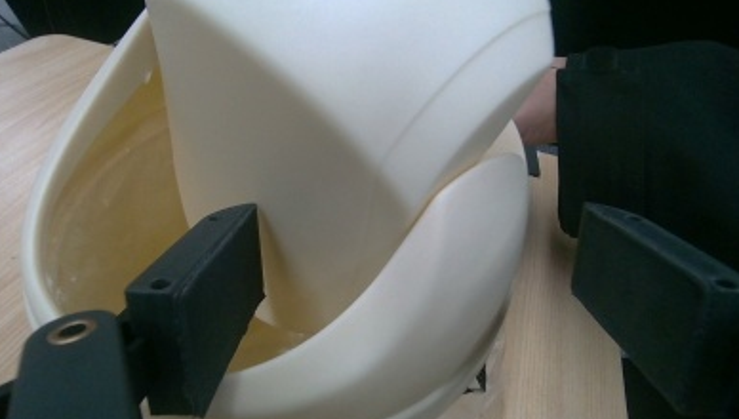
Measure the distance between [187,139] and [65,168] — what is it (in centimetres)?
3.1

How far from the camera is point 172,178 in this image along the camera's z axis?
0.125 m

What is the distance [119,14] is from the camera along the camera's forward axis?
1.186m

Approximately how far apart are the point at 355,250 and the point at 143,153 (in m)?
0.078

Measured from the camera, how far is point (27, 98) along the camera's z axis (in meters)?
0.372

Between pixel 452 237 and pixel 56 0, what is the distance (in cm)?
142.5

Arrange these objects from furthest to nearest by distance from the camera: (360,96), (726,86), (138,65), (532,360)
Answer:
(532,360) > (726,86) > (138,65) > (360,96)

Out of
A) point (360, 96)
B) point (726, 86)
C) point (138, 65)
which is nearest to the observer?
point (360, 96)

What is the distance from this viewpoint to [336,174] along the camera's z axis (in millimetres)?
81

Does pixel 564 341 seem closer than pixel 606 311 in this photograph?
No

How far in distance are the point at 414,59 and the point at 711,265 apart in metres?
0.062

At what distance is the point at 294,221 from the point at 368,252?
0.022 m

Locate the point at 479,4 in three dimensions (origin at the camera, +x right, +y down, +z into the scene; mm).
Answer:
(19, -35, 70)

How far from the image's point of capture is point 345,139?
0.074 metres

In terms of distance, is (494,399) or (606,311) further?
(494,399)

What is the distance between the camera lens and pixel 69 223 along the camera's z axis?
4.33 inches

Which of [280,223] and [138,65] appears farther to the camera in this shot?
[138,65]

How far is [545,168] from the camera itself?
0.354 m

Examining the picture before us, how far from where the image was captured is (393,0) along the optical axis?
0.233 feet

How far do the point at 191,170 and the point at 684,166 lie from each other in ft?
0.675

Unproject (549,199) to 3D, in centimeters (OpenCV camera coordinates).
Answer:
(14.4, -0.8, 32.9)

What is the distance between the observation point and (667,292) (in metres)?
0.072

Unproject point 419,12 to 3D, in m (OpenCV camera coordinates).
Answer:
(0.009, -0.034, 0.070)
